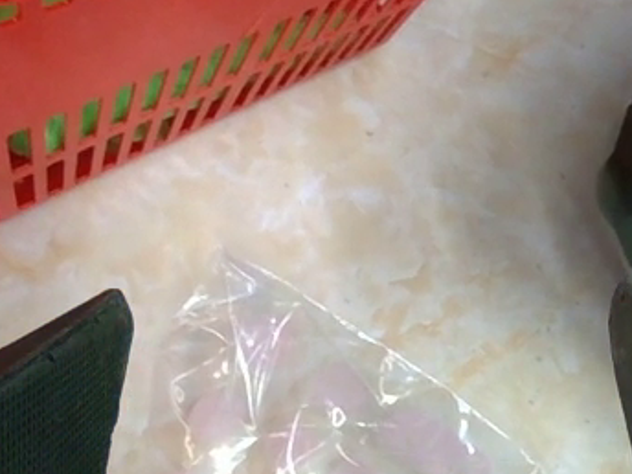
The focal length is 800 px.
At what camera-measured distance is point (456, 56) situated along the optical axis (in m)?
0.512

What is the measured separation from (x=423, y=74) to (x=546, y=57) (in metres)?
0.099

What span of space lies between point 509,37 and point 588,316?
198 mm

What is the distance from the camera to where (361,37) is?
1.451ft

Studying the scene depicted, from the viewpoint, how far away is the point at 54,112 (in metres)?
0.303

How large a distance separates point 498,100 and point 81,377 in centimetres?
42.8

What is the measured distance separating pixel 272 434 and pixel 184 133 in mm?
162

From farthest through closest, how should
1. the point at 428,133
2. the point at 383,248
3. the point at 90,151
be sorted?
the point at 428,133 > the point at 383,248 > the point at 90,151

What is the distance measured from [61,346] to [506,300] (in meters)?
0.369

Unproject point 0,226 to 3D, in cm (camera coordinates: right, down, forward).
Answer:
(-15.1, -0.5, 39.5)

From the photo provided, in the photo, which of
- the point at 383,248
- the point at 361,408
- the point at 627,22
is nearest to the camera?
the point at 361,408

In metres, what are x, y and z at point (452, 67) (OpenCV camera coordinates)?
(0.089, -0.111, 0.507)

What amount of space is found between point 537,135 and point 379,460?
9.21 inches

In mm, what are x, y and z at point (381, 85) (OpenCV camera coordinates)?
(41, -94, 487)

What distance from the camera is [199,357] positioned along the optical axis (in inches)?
15.67

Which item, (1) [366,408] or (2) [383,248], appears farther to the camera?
(2) [383,248]

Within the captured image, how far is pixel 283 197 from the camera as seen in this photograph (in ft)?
1.450

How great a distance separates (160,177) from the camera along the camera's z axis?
0.427 metres

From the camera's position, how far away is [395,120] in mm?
480

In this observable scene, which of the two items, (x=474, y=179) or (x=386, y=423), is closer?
(x=386, y=423)

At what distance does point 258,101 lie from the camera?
458mm

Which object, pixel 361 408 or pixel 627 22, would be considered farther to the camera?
pixel 627 22

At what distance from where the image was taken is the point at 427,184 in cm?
46.9
